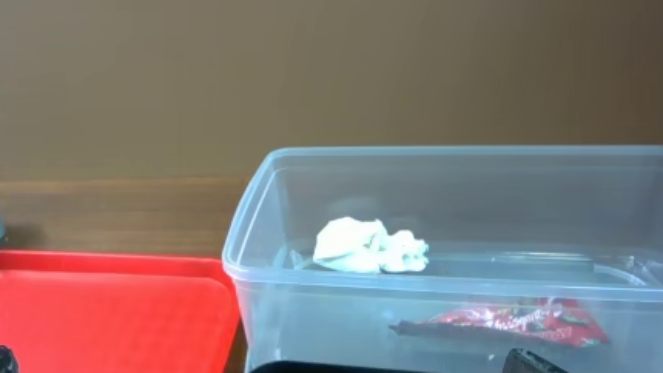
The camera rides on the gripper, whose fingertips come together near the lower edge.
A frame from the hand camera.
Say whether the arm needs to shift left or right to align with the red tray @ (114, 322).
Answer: Left.
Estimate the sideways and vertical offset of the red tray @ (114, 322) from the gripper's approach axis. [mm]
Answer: Left 115 mm, down 189 mm.
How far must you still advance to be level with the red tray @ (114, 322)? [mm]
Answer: 242 mm.
